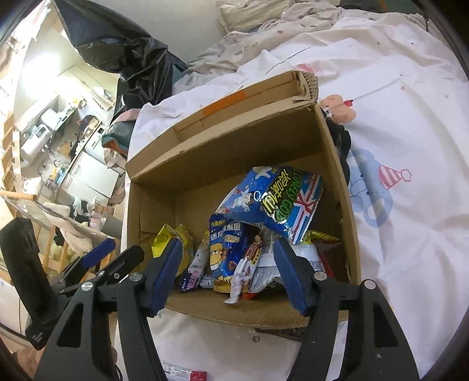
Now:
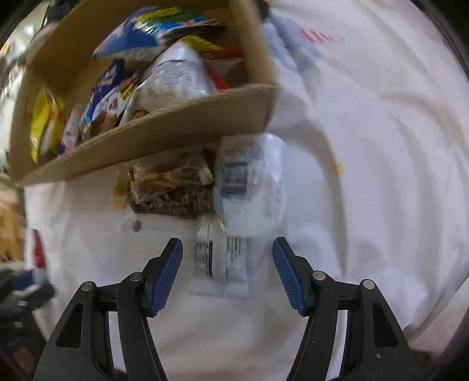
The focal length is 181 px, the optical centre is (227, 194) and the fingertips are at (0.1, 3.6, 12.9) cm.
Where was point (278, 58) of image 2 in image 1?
[362, 211]
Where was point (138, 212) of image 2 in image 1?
[258, 331]
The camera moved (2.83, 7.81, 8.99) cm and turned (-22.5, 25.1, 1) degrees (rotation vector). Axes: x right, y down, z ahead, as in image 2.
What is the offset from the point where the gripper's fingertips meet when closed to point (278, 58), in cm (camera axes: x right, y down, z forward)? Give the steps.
In image 1: (362, 211)
Lens distortion: too large to triangulate
Depth by eye ≈ 14.0 cm
Right of the camera ≈ 5.2 cm
Down from the camera ≈ -13.9 cm
Offset = (right, down, depth) - fingertips = (5.2, -13.9, 14.0) - (0.1, 3.6, 12.9) = (5.1, -17.5, 1.1) cm
Between the fingers? no
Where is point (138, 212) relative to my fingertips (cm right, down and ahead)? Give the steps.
In image 1: (258, 331)
Lens distortion: too large to triangulate
Depth by eye ≈ 13.9 cm
Right of the camera ≈ -7.5 cm
Down from the camera ≈ 1.5 cm
Offset = (right, down, depth) - fingertips = (-7.5, 1.5, 13.9) - (0.1, 3.6, 12.9) = (-7.6, -2.1, 1.0) cm
Between the fingers? no
